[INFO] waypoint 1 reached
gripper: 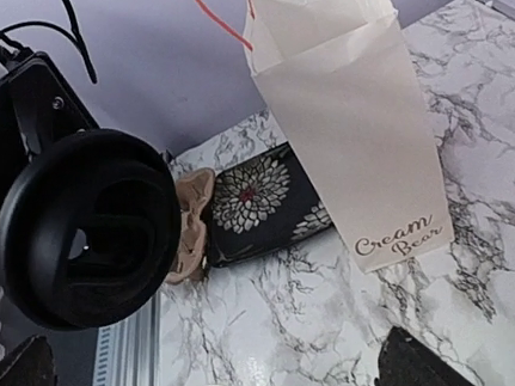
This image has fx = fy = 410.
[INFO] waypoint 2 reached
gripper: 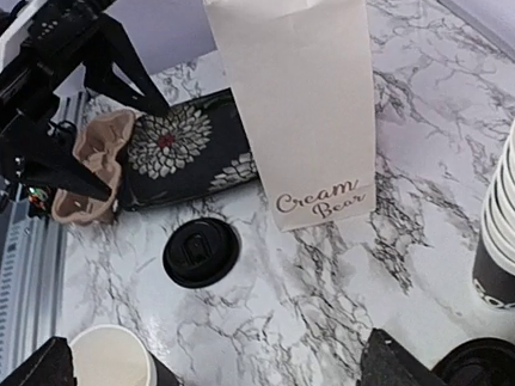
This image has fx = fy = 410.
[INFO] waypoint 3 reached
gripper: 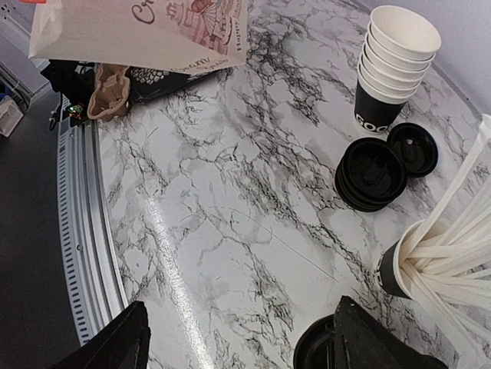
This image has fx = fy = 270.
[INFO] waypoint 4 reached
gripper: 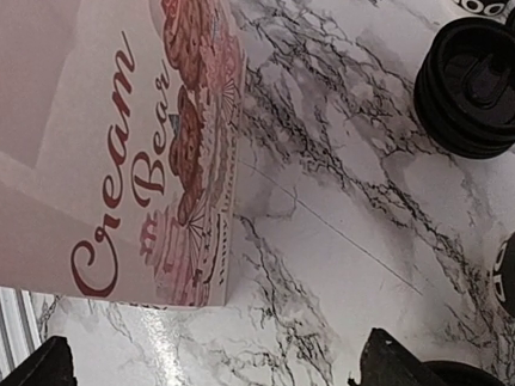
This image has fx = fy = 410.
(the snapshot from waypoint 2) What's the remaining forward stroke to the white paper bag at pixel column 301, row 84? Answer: Around 23.1 cm.
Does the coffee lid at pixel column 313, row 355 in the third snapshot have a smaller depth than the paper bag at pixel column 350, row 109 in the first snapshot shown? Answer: Yes.
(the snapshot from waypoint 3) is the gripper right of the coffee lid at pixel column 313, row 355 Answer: No.
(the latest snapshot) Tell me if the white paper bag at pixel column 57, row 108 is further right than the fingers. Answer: No.
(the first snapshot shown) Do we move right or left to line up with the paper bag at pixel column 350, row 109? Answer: Right.
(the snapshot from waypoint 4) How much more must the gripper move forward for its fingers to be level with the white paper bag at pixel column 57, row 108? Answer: Around 3.0 cm.
